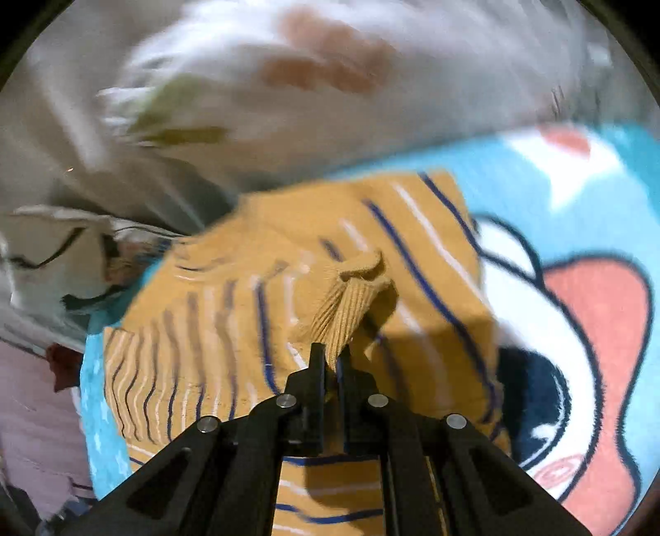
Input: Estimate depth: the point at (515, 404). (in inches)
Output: 3.9
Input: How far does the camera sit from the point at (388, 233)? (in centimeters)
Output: 15.4
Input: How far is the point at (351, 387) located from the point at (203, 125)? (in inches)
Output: 7.6
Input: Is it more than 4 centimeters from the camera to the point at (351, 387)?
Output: yes
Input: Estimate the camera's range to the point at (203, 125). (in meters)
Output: 0.146
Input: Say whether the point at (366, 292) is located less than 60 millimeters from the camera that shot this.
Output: no
